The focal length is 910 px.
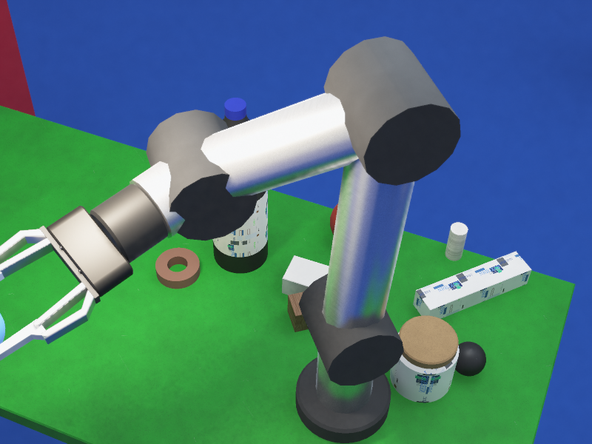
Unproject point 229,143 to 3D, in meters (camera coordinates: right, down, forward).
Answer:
(-0.071, -0.083, 0.965)

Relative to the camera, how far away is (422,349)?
123.6 centimetres

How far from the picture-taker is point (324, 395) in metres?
1.228

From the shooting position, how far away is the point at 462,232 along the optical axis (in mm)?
1433

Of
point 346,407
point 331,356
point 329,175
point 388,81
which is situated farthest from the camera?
point 329,175

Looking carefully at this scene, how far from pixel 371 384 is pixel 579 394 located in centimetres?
136.3

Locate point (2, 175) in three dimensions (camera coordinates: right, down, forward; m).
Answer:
(-0.513, -0.081, 1.588)

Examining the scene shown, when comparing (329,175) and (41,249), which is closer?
(41,249)

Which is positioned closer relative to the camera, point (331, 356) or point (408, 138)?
point (408, 138)

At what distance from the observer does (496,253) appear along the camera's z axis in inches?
107.48

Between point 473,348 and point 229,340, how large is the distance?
0.359 meters

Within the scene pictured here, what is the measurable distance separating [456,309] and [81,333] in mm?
571

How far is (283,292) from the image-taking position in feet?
4.660

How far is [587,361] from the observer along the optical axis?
97.29 inches

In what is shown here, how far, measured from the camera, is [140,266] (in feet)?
4.773

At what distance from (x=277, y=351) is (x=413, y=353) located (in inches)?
8.68

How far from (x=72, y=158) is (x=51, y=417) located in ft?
1.731

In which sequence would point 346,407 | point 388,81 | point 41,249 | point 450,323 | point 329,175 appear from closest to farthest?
point 388,81 → point 41,249 → point 346,407 → point 450,323 → point 329,175

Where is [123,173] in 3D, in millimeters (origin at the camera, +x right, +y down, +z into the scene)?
(-303, -85, 1598)

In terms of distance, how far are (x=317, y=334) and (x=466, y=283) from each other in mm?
358

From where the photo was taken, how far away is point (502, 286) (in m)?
1.414

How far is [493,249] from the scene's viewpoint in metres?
2.740

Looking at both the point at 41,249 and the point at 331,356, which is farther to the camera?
the point at 331,356
